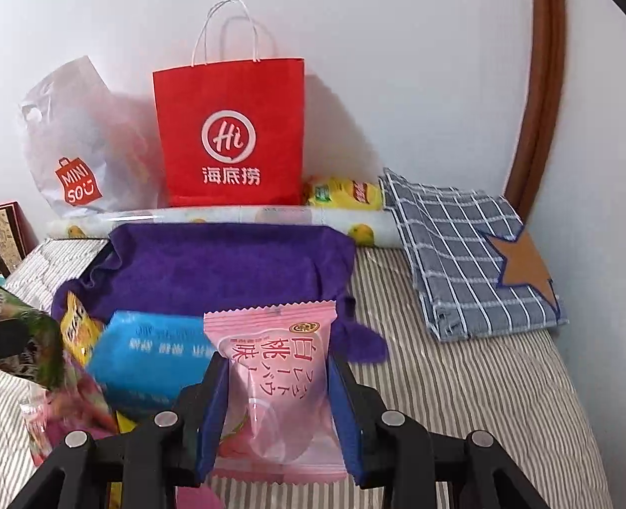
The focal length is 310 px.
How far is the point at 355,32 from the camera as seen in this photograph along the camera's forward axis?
421mm

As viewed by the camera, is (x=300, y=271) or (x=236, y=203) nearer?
(x=300, y=271)

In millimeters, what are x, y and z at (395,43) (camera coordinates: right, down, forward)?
(154, -368, 430)

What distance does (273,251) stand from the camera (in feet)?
1.426

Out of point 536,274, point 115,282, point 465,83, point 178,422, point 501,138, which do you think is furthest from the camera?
point 501,138

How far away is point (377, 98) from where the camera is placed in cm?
49.5

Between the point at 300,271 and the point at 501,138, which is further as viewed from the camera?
the point at 501,138

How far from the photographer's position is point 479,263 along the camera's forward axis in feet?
1.337

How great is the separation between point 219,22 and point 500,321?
2.018ft

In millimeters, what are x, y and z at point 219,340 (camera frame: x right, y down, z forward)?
(-35, 33, 110)

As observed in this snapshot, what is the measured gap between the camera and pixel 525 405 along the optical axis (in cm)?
25.2

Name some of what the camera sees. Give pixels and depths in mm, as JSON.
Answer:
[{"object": "striped bed", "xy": [470, 393], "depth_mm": 269}, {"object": "bags", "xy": [233, 136], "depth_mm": 426}]

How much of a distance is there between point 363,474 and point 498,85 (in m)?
0.661

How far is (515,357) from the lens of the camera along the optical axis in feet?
1.019

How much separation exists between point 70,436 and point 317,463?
8.1cm

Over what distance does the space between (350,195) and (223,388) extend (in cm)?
47.9

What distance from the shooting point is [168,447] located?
6.1 centimetres

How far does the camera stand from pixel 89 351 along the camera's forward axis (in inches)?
8.64
